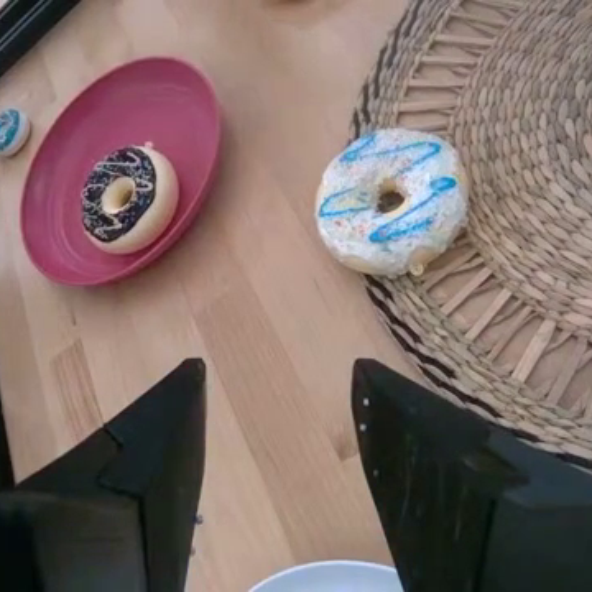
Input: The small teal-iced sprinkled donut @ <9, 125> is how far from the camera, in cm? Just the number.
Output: 53.5
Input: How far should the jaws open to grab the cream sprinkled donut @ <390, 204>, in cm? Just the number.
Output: 7.9
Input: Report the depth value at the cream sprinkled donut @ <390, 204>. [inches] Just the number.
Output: 11.6
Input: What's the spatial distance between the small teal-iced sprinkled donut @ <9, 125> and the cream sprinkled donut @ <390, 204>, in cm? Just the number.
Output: 41.7
